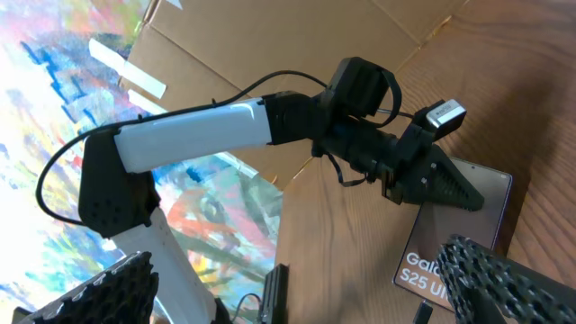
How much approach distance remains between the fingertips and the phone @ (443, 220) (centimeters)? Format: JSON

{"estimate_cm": 19.7}

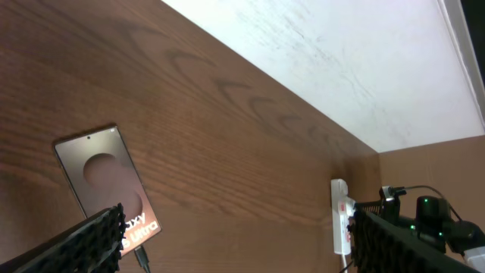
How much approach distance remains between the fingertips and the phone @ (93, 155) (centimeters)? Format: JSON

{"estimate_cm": 20.1}

